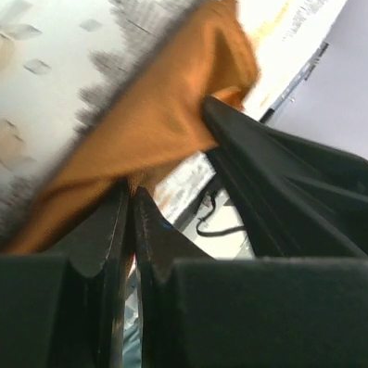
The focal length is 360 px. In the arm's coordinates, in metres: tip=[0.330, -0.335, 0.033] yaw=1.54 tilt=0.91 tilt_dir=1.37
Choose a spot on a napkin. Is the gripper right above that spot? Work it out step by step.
Napkin: at (155, 113)
Where the gripper would land: (101, 171)
Gap right in the picture ≈ 0.014 m
Gap up in the picture ≈ 0.038 m
Picture right, in the arm's axes = (cos(yaw), sin(yaw)) = (cos(1.54), sin(1.54)) = (0.031, 1.000)
Picture up, in the arm's axes = (-sin(yaw), cos(yaw)) = (-1.000, 0.031)
Move = gap right * picture right + gap up * picture up = 0.014 * (0.031, 1.000) + 0.038 * (-1.000, 0.031) = (-0.038, 0.015) m
Goal = tip + move = (0.330, -0.335) + (-0.038, 0.015) = (0.292, -0.320) m
Length of the move = sqrt((-0.038)^2 + 0.015^2) = 0.041 m
Lined up (within 0.02 m)? 0.041 >= 0.02, so no
